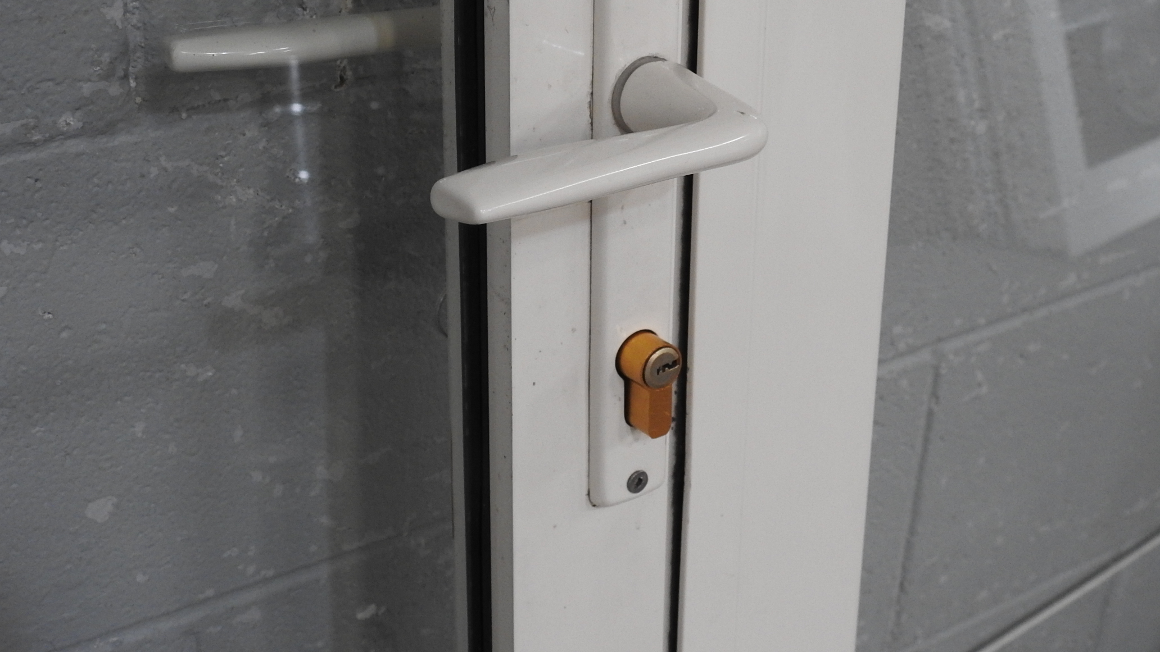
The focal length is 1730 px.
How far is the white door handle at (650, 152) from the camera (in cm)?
51.2
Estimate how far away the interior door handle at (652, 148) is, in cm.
51.2
